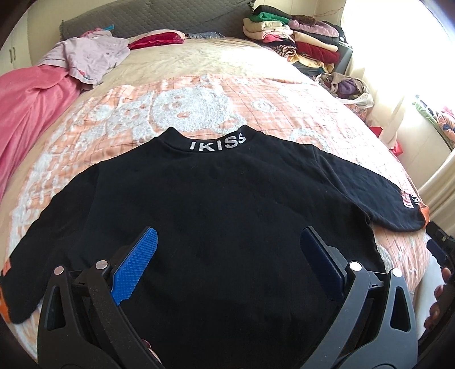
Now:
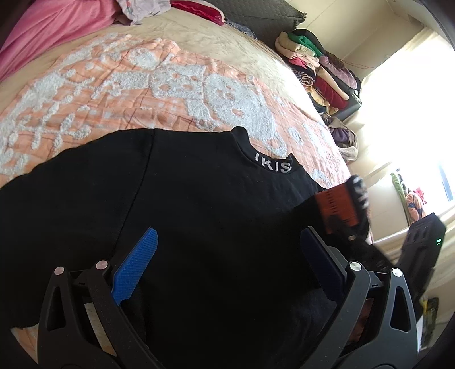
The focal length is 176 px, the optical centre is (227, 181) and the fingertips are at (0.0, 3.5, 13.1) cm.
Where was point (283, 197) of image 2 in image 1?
[232, 171]
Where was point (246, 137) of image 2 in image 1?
[177, 134]
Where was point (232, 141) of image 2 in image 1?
[160, 143]
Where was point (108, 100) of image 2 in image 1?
[78, 155]
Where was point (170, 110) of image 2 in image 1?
[117, 143]
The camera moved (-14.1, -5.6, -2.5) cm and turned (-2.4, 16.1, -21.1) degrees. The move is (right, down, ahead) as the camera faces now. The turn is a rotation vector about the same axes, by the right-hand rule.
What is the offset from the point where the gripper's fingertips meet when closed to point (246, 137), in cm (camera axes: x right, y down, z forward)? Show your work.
In image 1: (177, 134)
Lens distortion: small
Without the rotation = (177, 134) rotated by (2.4, -16.1, 21.1) degrees = (143, 94)
Disparity in x = 143 - 246 = -103 px
Pixels from centre = 143 - 227 = -84 px
Depth = (focal length * move right - pixels from centre * move ahead) / disparity = (176 * (-14.1) - (-84) * (-2.5)) / (-103) = (-2481.6 - 210) / (-103) = -2691.6 / (-103) = 26.1 cm
Right of the camera = (x - centre x) * depth / focal length = (246 - 227) * 26.1 / 176 = 2.8 cm
Down from the camera = (y - centre y) * depth / focal length = (137 - 181) * 26.1 / 176 = -6.5 cm
From the fingertips = (right, down, depth) - fingertips = (2.8, -6.5, 26.1) - (0.0, 3.5, 13.1) = (2.8, -10.0, 13.0) cm
Between the fingers? no
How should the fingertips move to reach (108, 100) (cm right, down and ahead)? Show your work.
In image 1: (78, 155)
Lens distortion: too large to triangulate
Depth by eye ≈ 18.2 cm
Right of the camera ≈ -16.4 cm
Down from the camera ≈ -11.2 cm
From the fingertips = (right, down, depth) - fingertips = (-16.4, -11.2, 18.2) - (0.0, 3.5, 13.1) = (-16.4, -14.7, 5.1) cm
Between the fingers? no
